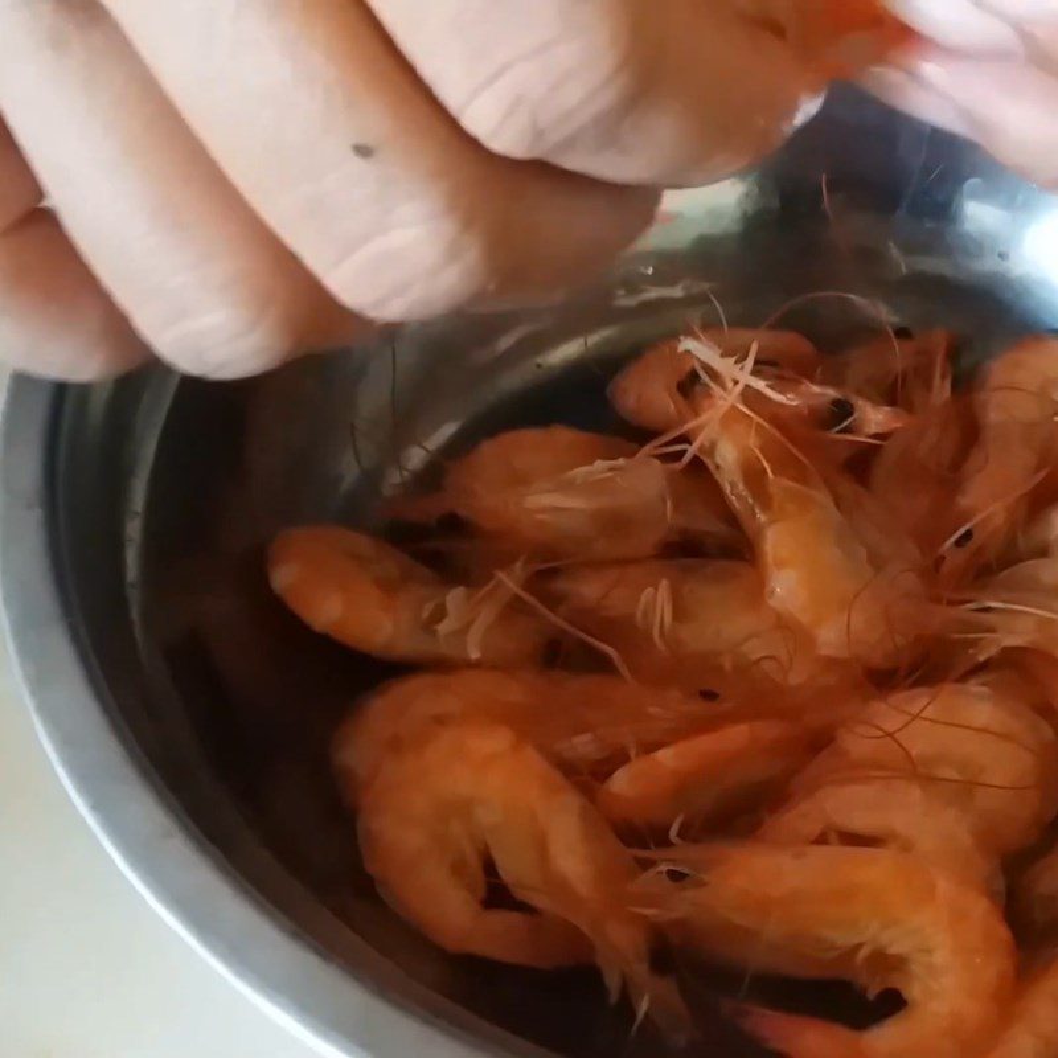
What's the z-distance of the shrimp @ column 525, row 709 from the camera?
33.3 cm
